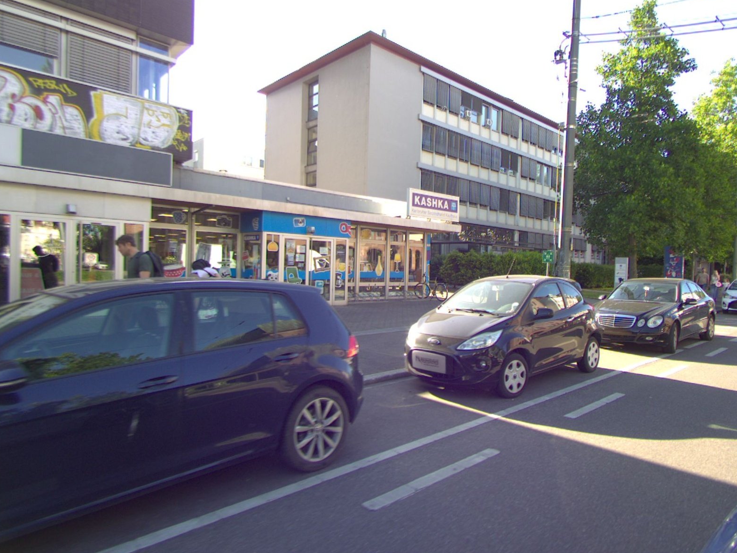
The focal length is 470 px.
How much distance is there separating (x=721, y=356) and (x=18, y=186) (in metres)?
14.1

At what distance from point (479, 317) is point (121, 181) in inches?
351

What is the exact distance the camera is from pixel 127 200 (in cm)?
1106

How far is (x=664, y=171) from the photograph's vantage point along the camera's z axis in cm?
2112

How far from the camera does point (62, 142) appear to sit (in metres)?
10.2

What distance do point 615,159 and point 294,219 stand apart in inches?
657

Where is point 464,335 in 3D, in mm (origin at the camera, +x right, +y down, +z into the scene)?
(1176, 690, 5656)

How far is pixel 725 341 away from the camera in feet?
33.9

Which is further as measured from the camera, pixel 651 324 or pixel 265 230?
pixel 265 230

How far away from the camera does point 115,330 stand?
4042mm

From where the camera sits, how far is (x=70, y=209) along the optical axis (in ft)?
33.3

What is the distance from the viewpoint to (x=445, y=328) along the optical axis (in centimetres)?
594

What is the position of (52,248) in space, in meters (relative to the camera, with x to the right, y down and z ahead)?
(-6.75, -0.58, 10.14)

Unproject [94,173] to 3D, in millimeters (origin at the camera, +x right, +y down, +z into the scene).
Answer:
(-6117, -2223, 10554)

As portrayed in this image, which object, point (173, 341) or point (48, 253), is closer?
point (173, 341)

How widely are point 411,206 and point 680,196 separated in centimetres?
1300

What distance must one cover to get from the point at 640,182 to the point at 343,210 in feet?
58.0

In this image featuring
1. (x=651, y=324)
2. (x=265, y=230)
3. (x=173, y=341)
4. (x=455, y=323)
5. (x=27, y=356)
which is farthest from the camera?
(x=265, y=230)

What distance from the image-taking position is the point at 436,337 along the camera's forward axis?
590 centimetres

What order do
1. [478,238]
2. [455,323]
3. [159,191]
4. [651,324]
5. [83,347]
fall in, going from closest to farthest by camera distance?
1. [83,347]
2. [455,323]
3. [651,324]
4. [159,191]
5. [478,238]

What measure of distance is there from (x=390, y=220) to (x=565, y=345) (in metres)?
10.3

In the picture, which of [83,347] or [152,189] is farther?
[152,189]

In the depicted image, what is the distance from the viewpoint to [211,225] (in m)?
13.8
